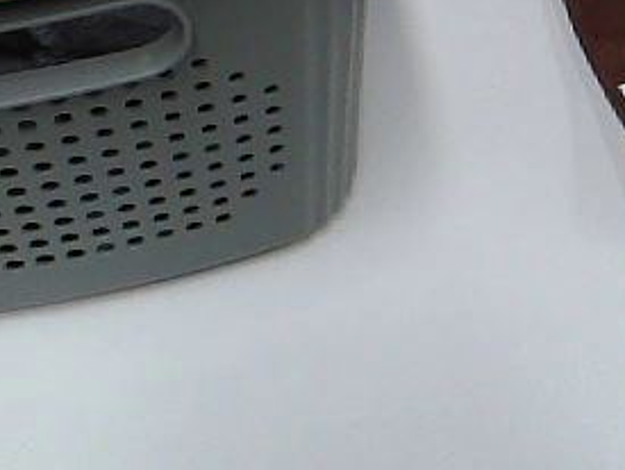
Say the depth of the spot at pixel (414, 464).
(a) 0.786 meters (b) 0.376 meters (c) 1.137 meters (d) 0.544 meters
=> b
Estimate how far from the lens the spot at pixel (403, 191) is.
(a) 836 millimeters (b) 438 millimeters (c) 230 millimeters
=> b
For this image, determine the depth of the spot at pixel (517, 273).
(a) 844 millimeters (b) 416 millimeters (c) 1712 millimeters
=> b
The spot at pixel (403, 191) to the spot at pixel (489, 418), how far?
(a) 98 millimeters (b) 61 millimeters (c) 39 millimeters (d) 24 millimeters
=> a
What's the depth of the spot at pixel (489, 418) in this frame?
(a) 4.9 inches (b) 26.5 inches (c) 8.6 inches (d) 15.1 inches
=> d
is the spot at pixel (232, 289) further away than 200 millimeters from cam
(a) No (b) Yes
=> b
